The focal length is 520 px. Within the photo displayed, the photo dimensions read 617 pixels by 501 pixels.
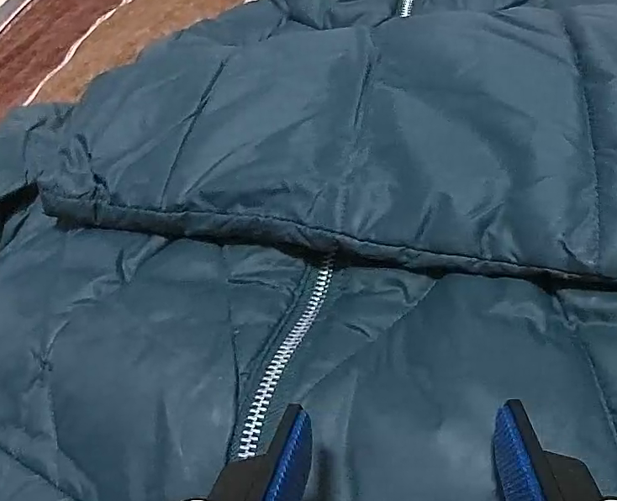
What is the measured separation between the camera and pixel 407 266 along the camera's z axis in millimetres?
178

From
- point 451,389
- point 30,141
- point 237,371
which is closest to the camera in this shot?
point 451,389

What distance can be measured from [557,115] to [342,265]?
100 mm

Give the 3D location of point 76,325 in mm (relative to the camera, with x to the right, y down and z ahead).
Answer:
(-103, 30, 208)

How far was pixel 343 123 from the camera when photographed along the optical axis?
0.707 ft

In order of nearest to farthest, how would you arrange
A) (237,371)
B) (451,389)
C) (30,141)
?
(451,389) → (237,371) → (30,141)

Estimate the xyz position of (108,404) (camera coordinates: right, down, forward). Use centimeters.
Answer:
(-7.8, 5.6, 17.9)

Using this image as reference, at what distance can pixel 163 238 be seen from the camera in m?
0.232

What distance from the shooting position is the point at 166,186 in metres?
0.225

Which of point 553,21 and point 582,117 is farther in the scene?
point 553,21

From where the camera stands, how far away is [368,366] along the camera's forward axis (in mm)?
156

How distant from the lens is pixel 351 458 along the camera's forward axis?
13.9 centimetres

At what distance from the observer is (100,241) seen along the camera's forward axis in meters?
0.243

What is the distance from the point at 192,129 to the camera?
0.240m

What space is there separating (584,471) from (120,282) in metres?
0.196

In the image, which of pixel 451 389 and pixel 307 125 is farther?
pixel 307 125

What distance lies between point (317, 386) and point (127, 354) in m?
0.079

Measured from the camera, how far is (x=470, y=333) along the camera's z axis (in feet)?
0.501

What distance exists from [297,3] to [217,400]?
0.883 ft

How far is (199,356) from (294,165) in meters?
0.085

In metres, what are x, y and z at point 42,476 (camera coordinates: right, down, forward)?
(-0.117, 0.089, 0.181)

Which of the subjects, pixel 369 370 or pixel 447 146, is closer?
pixel 369 370

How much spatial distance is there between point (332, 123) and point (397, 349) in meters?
0.106
